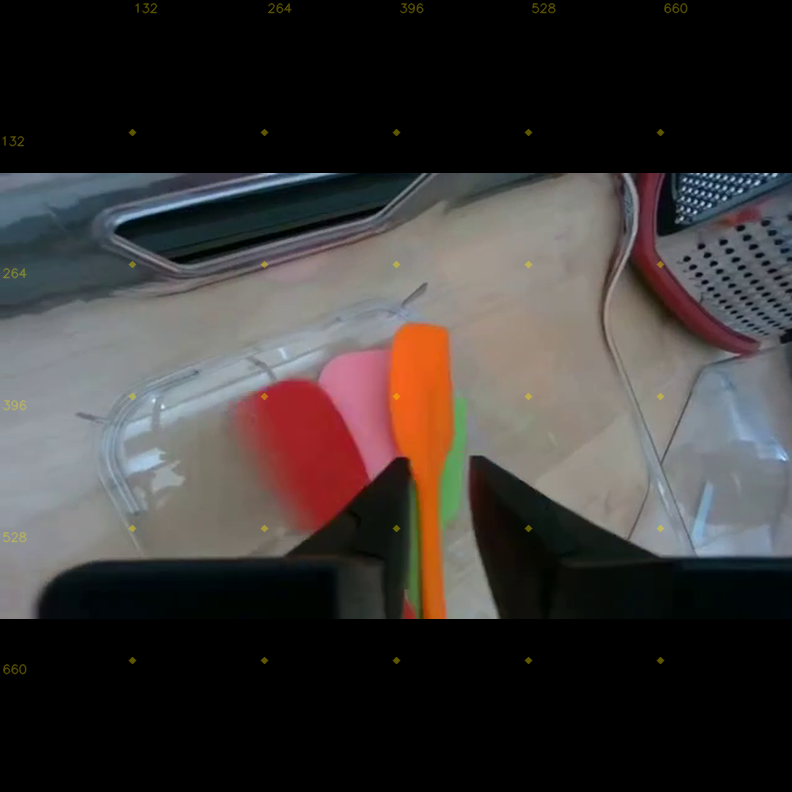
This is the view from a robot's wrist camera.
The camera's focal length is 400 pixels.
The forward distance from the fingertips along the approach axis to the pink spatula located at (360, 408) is 5.9 centimeters.
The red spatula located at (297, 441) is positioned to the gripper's left.
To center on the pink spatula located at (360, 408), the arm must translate left.
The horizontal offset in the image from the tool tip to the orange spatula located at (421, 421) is 0.2 centimeters left.
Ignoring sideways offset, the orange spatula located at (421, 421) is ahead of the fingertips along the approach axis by 4.1 centimeters.
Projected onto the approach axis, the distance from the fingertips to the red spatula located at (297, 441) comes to 5.2 centimeters.
